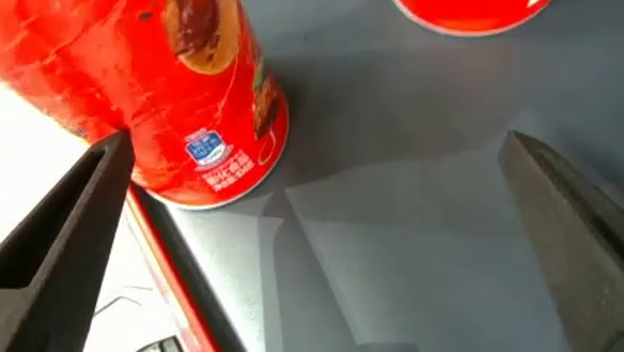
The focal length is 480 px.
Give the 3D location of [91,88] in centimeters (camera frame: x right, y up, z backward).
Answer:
(-5.1, 2.0, -10.7)

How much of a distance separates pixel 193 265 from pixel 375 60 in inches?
4.31

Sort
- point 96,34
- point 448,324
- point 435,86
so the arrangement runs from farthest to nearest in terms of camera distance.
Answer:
point 435,86, point 448,324, point 96,34

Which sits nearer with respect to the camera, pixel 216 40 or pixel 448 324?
pixel 216 40

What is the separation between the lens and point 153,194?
0.18 metres

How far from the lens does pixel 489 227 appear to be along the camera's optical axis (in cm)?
16.9

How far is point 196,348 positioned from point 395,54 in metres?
0.14

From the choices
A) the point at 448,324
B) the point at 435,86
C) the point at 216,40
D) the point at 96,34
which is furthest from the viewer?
the point at 435,86

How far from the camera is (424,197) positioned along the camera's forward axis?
0.576 ft

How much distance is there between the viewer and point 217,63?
0.12 m

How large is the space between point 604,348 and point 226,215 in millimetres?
128

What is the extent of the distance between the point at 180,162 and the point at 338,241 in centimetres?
6.4

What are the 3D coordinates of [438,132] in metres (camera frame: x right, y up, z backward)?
(0.047, 0.017, -0.184)

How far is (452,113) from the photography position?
0.18 m

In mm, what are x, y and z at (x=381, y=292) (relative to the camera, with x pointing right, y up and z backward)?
(23, -40, -167)

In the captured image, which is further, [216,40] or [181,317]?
[181,317]

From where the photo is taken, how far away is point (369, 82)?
0.641 ft

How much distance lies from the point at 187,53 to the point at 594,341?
10.4 cm

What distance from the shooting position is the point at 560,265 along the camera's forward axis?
0.10 m

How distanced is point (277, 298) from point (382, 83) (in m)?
0.09

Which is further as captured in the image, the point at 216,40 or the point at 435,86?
the point at 435,86

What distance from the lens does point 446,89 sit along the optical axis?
18.9cm

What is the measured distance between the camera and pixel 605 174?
169 millimetres
